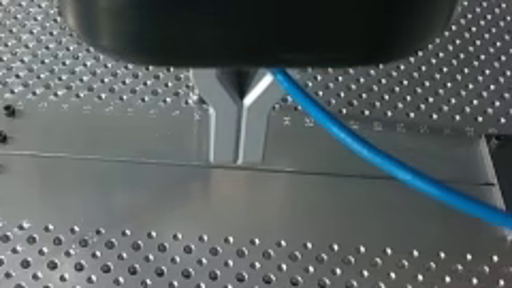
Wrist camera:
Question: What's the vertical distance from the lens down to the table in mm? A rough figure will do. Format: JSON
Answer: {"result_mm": 440}

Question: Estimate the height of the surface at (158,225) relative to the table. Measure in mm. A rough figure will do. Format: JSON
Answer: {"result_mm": 0}

